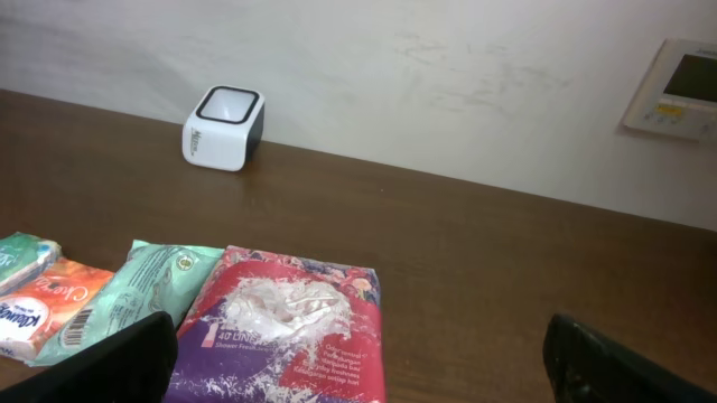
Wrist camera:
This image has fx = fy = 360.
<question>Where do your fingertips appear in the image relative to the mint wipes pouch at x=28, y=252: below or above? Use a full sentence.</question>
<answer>In the image, the fingertips are below the mint wipes pouch at x=28, y=252.</answer>
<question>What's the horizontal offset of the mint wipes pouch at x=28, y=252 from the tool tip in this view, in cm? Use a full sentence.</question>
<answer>The lateral move that lines the hand up with the mint wipes pouch at x=28, y=252 is 26.1 centimeters left.</answer>
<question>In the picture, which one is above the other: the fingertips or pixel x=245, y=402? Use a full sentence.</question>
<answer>The fingertips appear above pixel x=245, y=402 in the picture.</answer>
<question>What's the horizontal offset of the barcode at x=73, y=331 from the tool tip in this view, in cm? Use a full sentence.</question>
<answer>The lateral move that lines the hand up with the barcode at x=73, y=331 is 18.2 centimeters left.</answer>
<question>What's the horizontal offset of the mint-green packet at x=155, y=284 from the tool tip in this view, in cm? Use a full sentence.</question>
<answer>The lateral move that lines the hand up with the mint-green packet at x=155, y=284 is 14.9 centimeters left.</answer>
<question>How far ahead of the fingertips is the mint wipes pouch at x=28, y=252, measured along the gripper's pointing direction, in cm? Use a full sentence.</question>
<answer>Measured along the approach axis, the fingertips are short of the mint wipes pouch at x=28, y=252 by 16.9 centimeters.</answer>
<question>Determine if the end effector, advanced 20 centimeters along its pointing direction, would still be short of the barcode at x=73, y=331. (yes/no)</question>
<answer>no</answer>
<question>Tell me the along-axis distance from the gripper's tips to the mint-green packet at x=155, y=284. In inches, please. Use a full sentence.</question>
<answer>The mint-green packet at x=155, y=284 lies ahead of the gripper tips, along the gripper axis, by 5.7 inches.</answer>
